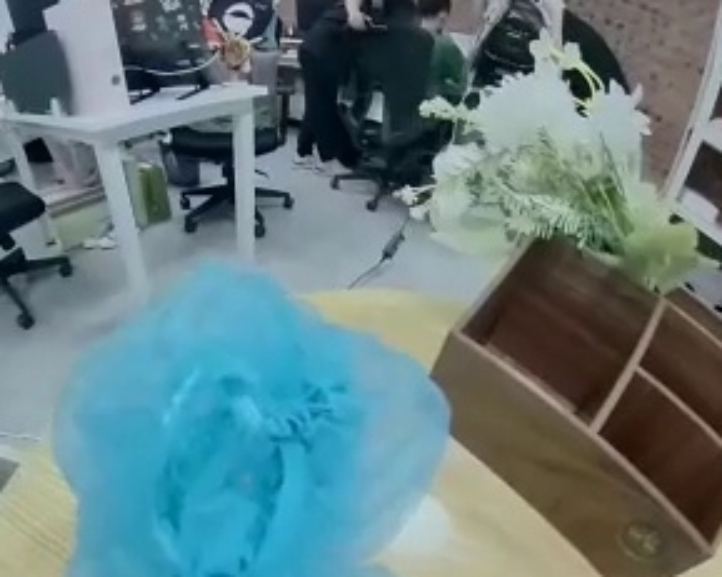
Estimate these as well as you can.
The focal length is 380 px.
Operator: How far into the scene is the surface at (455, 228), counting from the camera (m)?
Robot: I'd say 0.33 m.
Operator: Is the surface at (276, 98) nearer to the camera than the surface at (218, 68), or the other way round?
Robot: The nearer one is the surface at (218, 68).
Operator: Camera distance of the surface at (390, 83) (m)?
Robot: 2.16 m from the camera.
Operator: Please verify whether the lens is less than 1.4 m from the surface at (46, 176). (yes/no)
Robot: No
